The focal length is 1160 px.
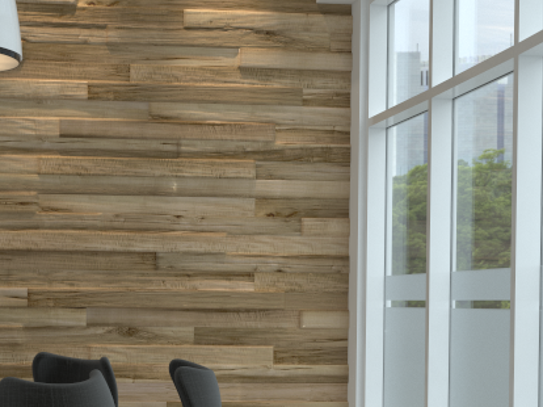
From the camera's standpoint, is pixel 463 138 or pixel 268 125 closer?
pixel 463 138

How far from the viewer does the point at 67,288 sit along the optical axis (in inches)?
409

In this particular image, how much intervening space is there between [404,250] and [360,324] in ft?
2.96

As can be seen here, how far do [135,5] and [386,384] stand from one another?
13.3 feet

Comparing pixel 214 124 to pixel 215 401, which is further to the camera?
pixel 214 124

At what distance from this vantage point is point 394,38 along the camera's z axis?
34.3 feet

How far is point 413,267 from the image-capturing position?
9.72 meters

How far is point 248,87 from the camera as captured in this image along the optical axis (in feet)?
35.1

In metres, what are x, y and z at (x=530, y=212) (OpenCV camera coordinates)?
(1.64, 0.06, 7.41)

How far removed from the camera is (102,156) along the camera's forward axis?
1054 centimetres

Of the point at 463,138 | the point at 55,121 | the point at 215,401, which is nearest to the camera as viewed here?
the point at 215,401

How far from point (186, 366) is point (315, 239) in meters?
3.50

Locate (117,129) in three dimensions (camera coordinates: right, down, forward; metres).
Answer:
(-1.38, -0.65, 10.54)

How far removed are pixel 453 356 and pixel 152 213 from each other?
321 cm

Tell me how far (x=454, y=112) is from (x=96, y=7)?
3548mm

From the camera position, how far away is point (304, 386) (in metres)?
10.6

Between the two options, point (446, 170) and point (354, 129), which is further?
point (354, 129)

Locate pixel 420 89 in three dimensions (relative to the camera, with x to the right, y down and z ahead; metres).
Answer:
(1.23, -0.93, 9.75)

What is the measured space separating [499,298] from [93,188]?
4104 mm

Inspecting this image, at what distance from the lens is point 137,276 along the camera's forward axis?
1048 centimetres

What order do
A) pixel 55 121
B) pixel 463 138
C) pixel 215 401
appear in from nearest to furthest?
pixel 215 401, pixel 463 138, pixel 55 121

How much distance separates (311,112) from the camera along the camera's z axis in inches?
425

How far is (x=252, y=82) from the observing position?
10.7m
